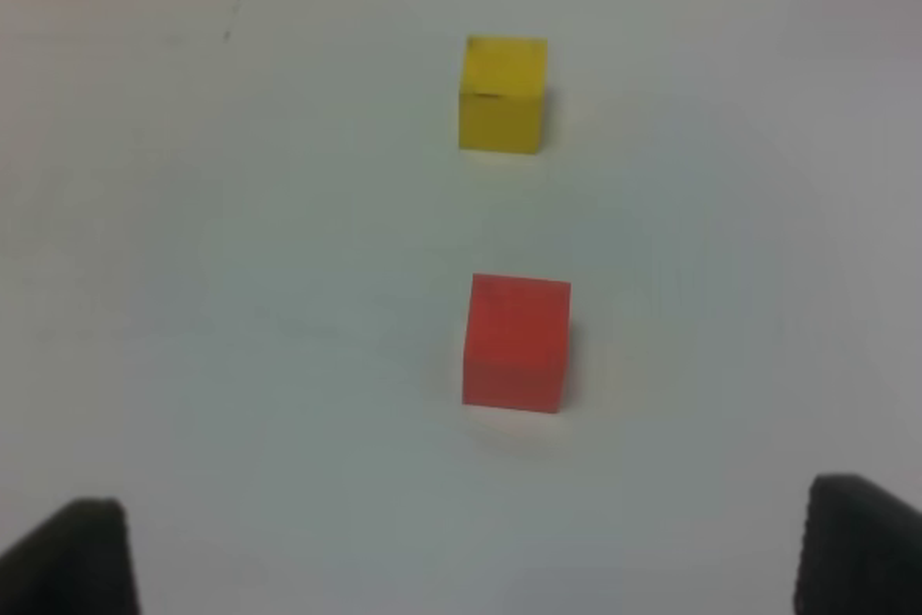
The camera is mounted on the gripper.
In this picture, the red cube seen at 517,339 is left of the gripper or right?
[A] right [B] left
[A] right
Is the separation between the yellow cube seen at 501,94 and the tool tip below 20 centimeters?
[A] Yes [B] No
[B] No
